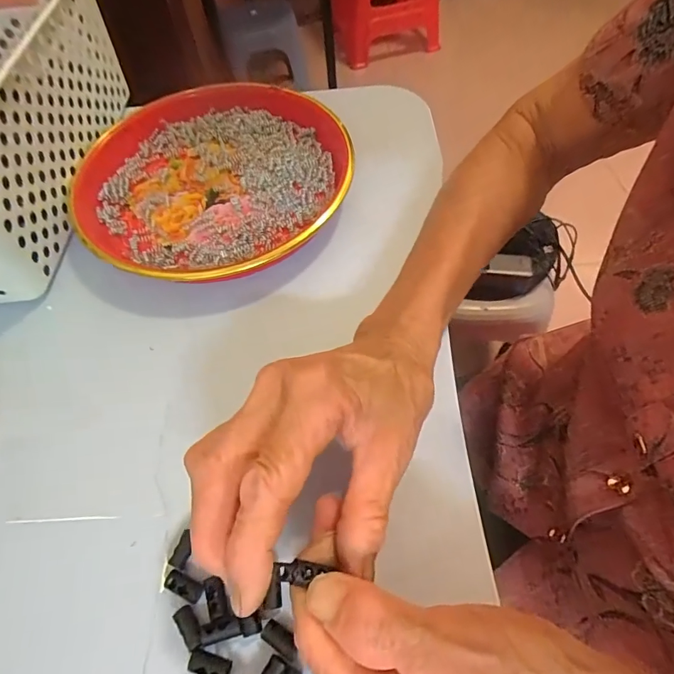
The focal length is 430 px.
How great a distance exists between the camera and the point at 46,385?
0.941 ft

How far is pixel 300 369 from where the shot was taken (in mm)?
176

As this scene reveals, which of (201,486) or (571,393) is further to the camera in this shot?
(571,393)

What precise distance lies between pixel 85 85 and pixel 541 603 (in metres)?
0.550

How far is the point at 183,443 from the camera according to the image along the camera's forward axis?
26.5cm

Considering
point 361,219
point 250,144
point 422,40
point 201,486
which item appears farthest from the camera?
point 422,40

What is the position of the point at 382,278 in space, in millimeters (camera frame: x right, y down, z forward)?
(33, -43, 315)

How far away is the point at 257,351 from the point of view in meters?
0.292

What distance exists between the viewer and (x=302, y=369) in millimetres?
176

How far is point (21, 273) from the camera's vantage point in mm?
297

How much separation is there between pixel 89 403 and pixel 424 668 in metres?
0.247

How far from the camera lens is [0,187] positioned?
0.272 metres

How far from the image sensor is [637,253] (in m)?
0.248

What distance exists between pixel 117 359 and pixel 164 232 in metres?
0.109

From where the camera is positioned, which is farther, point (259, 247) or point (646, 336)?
point (259, 247)

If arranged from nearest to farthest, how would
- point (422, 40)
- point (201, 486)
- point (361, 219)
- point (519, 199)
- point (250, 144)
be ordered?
point (201, 486) < point (519, 199) < point (361, 219) < point (250, 144) < point (422, 40)

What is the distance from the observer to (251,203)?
1.146 feet

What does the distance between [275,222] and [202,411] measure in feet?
0.507

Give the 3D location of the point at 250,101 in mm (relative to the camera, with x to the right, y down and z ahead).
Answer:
(-81, -220, 402)

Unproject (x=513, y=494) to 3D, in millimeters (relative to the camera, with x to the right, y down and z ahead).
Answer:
(134, 120, 328)

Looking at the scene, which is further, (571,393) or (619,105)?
(571,393)

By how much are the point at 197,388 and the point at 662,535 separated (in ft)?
0.966

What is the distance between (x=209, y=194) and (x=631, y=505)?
378mm
